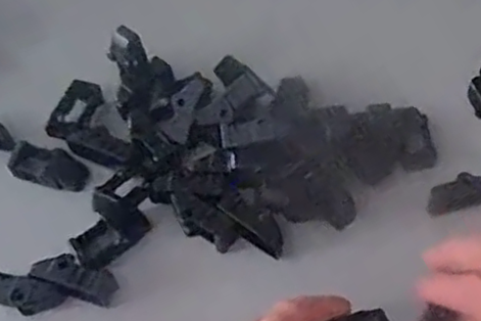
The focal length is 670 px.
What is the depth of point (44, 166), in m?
0.46
